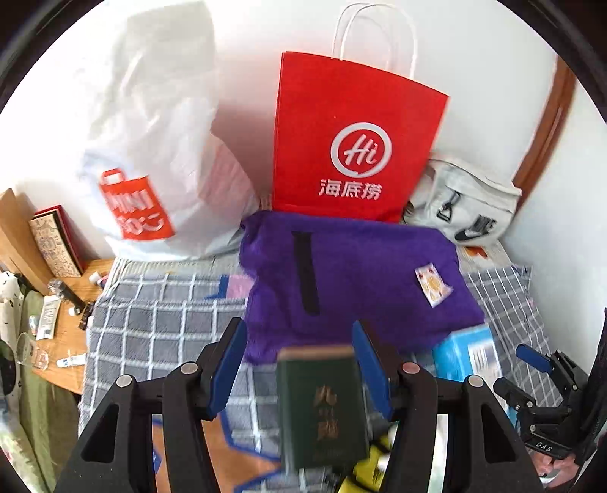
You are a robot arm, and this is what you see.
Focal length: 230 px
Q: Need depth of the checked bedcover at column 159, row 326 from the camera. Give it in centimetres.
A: 25.1 centimetres
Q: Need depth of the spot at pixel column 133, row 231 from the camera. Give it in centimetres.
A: 22.4 centimetres
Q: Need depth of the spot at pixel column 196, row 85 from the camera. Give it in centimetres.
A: 14.0 centimetres
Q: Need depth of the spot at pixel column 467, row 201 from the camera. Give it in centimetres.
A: 34.4 centimetres
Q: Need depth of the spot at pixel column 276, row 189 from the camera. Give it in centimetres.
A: 32.2 centimetres
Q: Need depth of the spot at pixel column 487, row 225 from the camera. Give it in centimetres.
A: 37.4 centimetres
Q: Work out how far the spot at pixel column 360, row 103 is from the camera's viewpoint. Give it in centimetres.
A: 22.0 centimetres
